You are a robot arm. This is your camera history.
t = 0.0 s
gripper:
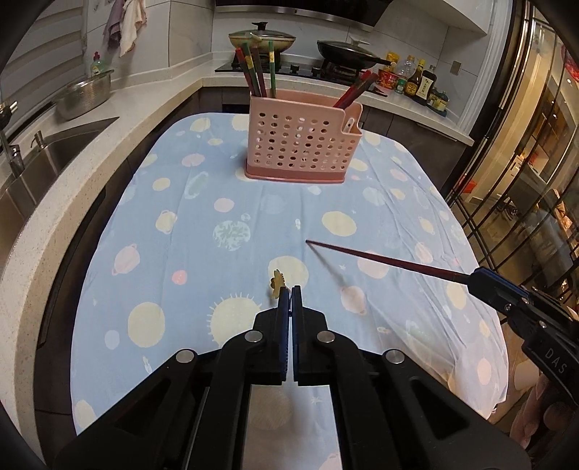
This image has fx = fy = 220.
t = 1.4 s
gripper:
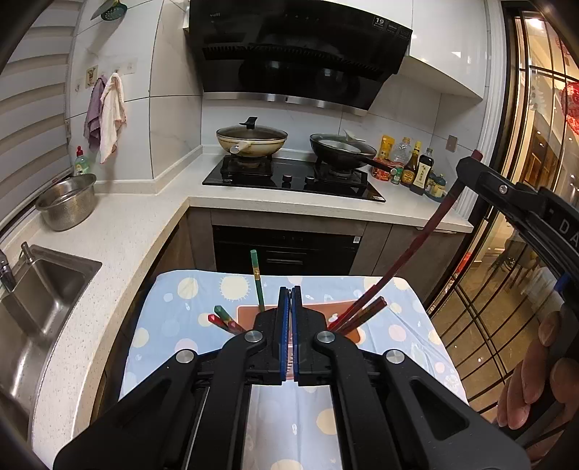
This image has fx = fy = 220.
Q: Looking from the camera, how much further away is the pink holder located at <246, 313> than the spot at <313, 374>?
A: 21.3 centimeters
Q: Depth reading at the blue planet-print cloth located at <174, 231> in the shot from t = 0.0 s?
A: 27.2 centimeters
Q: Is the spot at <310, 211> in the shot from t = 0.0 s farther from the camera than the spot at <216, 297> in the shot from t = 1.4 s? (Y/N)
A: N
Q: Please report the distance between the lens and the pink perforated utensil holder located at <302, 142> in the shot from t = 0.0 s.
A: 31.7 centimeters
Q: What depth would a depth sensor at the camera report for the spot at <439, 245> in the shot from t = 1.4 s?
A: 91.7 centimeters
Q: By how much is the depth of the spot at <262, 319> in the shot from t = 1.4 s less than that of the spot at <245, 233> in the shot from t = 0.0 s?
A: 19.8 centimeters
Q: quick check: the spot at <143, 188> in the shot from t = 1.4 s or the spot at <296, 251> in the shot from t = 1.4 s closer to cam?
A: the spot at <143, 188> in the shot from t = 1.4 s
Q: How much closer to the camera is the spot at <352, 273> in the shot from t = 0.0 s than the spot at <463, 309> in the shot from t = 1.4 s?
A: 64.3 centimeters
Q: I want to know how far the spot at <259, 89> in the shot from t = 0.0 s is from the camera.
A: 24.5 centimeters
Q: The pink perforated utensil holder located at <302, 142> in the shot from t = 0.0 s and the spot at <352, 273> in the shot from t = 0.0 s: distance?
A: 20.4 centimeters
